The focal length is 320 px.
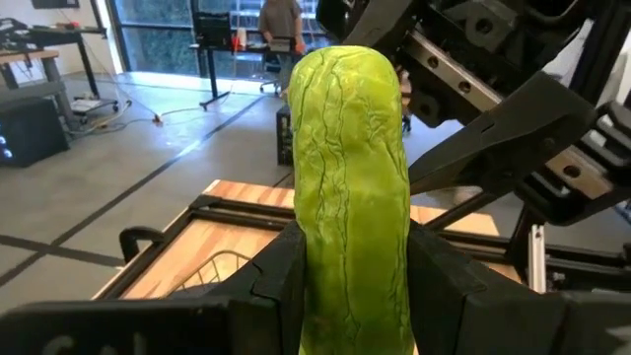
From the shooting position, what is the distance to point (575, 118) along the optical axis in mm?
113

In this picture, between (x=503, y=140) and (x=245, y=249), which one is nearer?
(x=503, y=140)

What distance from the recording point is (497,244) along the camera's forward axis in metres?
0.659

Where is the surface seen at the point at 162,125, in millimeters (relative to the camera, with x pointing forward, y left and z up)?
(3801, 1871, 661)

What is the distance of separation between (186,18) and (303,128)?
556.0cm

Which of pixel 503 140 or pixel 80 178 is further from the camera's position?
pixel 80 178

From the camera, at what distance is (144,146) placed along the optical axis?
10.729 ft

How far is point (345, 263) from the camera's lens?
0.091 meters

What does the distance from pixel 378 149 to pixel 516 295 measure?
1.95 inches

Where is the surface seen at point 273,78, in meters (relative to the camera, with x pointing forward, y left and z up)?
(4.829, 0.681, 1.552)

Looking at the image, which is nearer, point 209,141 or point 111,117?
point 209,141

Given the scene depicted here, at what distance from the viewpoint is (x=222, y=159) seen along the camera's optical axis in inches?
117.77

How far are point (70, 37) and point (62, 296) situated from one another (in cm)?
350.3

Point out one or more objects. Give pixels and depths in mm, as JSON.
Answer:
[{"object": "green cucumber", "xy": [352, 197], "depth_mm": 92}]

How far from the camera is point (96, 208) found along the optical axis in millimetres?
2267

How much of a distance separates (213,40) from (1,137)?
2680 mm

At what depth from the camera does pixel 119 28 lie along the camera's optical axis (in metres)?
4.903

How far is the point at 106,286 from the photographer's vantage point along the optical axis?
1.837ft
